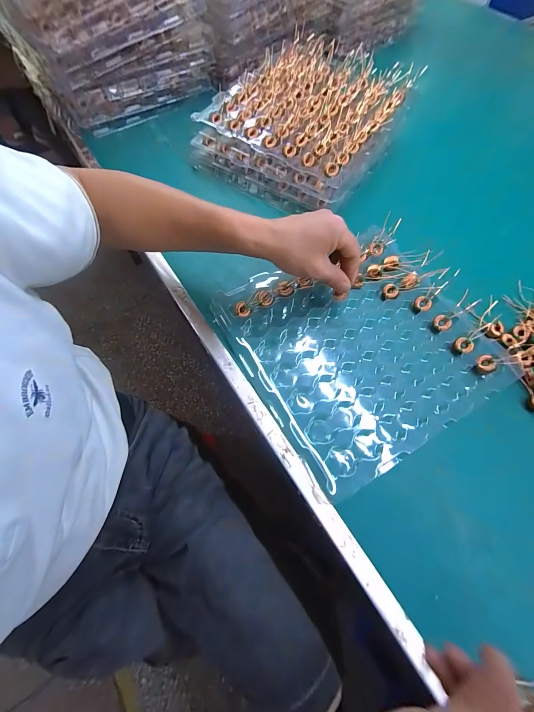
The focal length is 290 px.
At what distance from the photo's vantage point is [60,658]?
1.121 ft

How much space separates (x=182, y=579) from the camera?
0.34 m

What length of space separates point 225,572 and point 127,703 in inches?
29.07

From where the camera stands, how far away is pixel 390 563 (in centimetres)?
27.5

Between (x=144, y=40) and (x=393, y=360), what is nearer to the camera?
(x=393, y=360)

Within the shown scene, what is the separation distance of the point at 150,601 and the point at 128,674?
70.8cm

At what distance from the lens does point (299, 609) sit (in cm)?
32.7

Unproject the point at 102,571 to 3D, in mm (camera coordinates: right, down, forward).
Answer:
(-190, 250, 336)

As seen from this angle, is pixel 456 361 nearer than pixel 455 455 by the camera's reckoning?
No

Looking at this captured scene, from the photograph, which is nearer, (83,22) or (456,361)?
(456,361)

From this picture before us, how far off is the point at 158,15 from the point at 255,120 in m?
0.26

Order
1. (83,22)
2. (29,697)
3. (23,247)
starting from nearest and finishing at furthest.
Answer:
(23,247) → (83,22) → (29,697)

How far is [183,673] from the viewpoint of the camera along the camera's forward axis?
0.73 m

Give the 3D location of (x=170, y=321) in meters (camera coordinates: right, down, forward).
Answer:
(-0.396, -0.141, 1.193)

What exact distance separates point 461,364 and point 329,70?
0.56 metres

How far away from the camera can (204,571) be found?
0.34 meters

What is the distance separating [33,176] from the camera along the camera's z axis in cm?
25.6

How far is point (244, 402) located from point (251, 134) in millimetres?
434

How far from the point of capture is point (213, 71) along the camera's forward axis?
0.61 meters

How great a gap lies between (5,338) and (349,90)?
0.61 metres

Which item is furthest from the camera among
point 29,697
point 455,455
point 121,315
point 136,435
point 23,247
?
point 121,315

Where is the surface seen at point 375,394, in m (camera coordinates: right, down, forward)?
(0.129, 0.046, 0.345)

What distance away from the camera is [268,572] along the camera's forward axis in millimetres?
345
